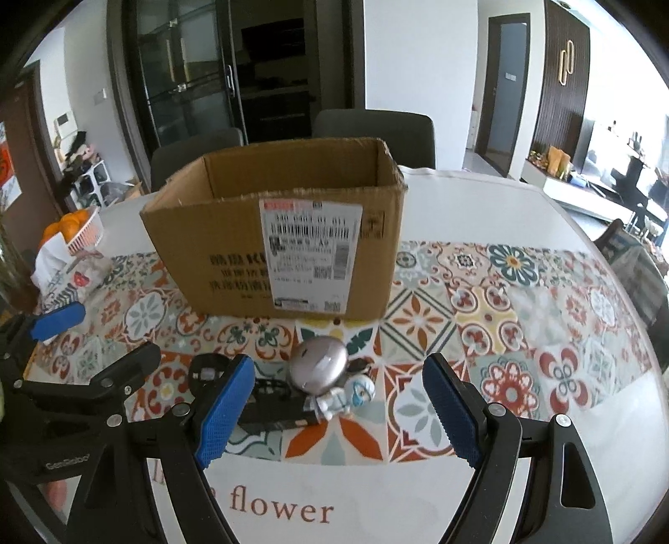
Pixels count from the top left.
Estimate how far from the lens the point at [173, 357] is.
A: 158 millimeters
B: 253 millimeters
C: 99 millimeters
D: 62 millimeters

B

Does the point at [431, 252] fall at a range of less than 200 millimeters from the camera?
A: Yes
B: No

B

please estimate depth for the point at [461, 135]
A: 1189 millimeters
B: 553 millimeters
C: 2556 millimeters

A

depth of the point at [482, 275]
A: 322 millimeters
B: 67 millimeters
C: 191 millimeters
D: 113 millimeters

A

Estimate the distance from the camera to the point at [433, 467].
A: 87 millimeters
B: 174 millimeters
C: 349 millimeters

B

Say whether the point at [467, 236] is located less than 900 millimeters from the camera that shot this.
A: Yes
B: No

A

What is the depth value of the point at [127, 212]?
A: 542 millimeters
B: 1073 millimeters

A

